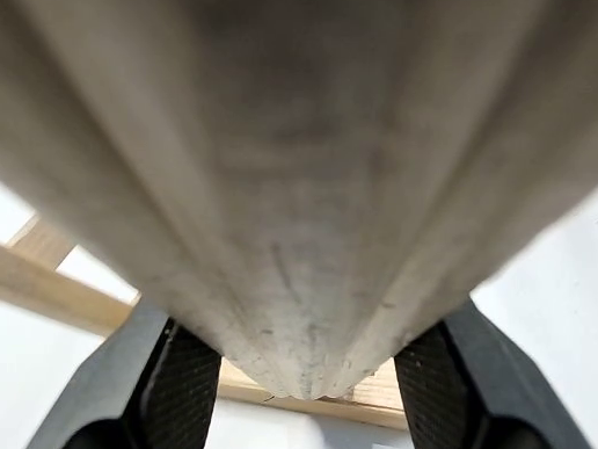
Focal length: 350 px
Where along the depth axis is the leg seen at (297, 146), counting from the camera?
a. 27 mm
b. 12 mm
c. 39 mm
d. 18 mm
c
If you measured from the camera, would the spot at (518, 45) or the spot at (199, 332) be closer?
a. the spot at (518, 45)
b. the spot at (199, 332)
a
Quick one: depth of the spot at (505, 339)?
a. 62 mm
b. 120 mm
a
distance camera the spot at (337, 327)
a. 67 mm
b. 31 mm
a
Out of the spot at (294, 88) and the spot at (133, 333), which is closer in?
a. the spot at (294, 88)
b. the spot at (133, 333)
a
What depth would a depth sensor at the camera report for the spot at (279, 210)?
a. 96 mm
b. 45 mm
b
